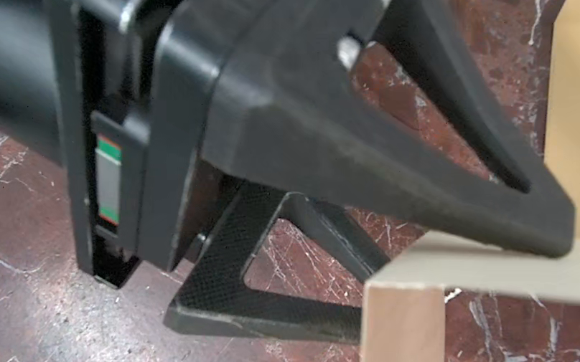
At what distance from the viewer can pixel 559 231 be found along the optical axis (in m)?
0.107

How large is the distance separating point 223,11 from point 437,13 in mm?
57

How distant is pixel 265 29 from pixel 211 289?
0.076m

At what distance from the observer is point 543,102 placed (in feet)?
0.749

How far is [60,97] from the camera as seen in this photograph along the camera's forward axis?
0.290 feet

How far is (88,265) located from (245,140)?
72 millimetres

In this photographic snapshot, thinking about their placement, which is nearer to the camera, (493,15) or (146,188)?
(146,188)

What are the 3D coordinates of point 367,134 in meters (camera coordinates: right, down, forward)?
(0.014, -0.008, 0.086)

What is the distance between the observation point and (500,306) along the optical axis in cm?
21.6

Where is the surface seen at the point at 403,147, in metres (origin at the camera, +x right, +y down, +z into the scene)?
(0.022, -0.006, 0.091)

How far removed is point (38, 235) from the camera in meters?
0.256

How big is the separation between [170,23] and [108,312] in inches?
7.82

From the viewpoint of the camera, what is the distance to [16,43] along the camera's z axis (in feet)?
0.335

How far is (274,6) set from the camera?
0.085 m

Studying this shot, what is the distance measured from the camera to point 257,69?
7.7 cm

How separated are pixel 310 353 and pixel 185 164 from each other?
163 mm

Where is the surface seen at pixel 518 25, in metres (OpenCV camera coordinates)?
(0.117, -0.073, 0.236)

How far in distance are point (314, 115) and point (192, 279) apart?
2.86 inches

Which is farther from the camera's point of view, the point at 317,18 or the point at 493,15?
the point at 493,15

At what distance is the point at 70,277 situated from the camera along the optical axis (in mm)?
250
